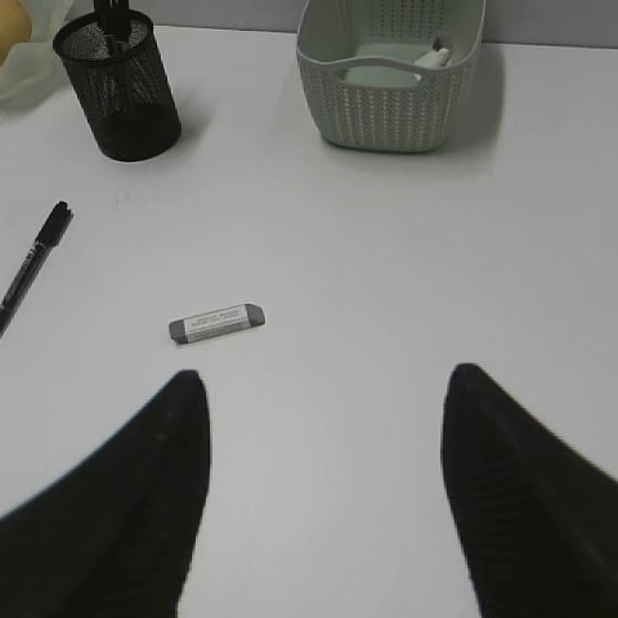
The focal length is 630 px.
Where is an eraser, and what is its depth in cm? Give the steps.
Position in the image: (227, 321)
Endpoints: (170, 335), (262, 312)
Size in pixels = √((262 - 170)² + (335 - 312)²) = 95 px
True size ≈ 6.4 cm
Distance = focal length · true size / size in pixels = 630 · 6.4 / 95 = 42.4 cm
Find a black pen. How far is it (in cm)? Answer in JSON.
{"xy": [53, 231], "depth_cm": 50.8}
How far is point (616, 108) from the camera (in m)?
0.566
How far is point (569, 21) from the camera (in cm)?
61.8
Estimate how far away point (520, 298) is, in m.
0.441
